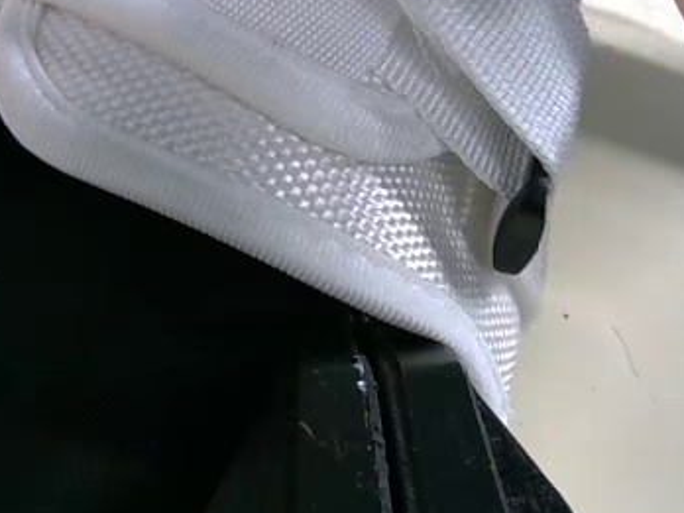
Question: camera to the point at (653, 2) distance pls
Report lengths in millimetres. Digits only.
Answer: 363

Question: How far back from the lens is the point at (331, 156)? Report lengths in millimetres. Digits only.
Answer: 84

Question: How far away does the point at (278, 234) sit from the point where this was shot? Report lengths in millimetres. Digits only.
Answer: 79

Question: More than 110 mm between the camera and the point at (466, 356)?
Answer: No

Question: What depth does the camera see the point at (513, 83) at? Report lengths in millimetres. Digits only.
Answer: 90

Question: distance camera the point at (321, 162)
Report lengths in millimetres. Digits only.
Answer: 83

Question: Does the point at (374, 213) sit beyond the 58 mm mark from the camera?
Answer: Yes

